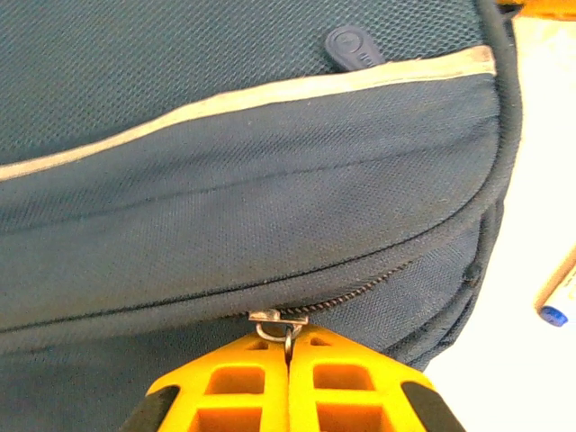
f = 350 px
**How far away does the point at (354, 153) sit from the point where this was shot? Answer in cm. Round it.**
9 centimeters.

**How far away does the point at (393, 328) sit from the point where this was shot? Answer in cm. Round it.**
11 centimeters.

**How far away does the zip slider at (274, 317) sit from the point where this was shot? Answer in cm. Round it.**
8 centimeters.

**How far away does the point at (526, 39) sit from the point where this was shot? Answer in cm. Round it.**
26 centimeters.

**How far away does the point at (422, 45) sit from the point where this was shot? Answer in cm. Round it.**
9 centimeters.

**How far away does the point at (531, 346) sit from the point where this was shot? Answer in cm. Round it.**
21 centimeters.

